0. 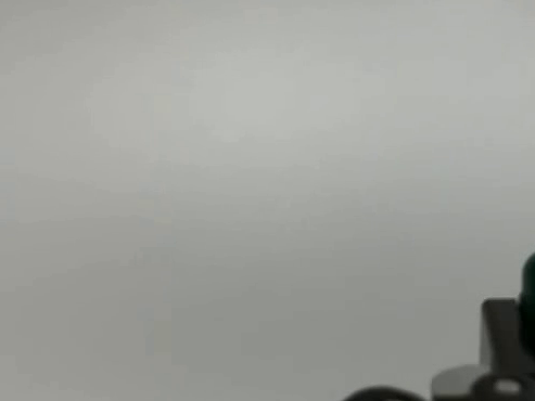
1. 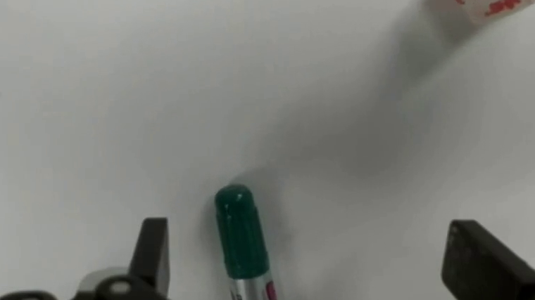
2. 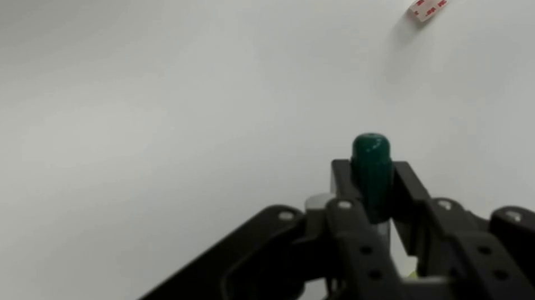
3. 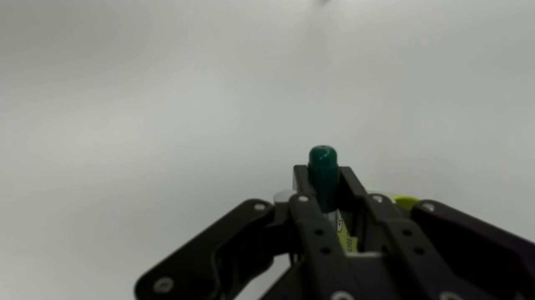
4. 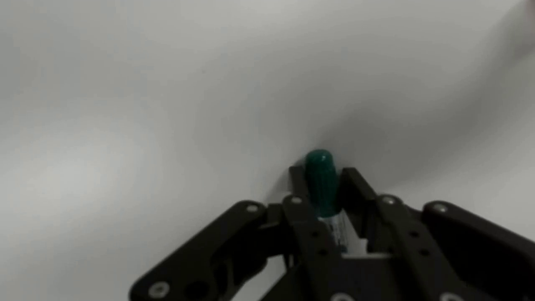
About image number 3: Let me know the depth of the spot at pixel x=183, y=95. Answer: About 326 mm.
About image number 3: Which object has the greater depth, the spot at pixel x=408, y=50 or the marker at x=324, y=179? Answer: The spot at pixel x=408, y=50.
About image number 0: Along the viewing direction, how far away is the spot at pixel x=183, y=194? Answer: About 341 mm.
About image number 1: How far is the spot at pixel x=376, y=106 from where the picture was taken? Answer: About 200 mm.
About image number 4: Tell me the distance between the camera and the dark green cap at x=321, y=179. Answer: About 161 mm.
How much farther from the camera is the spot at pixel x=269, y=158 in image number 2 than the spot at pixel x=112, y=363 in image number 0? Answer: 60 mm.
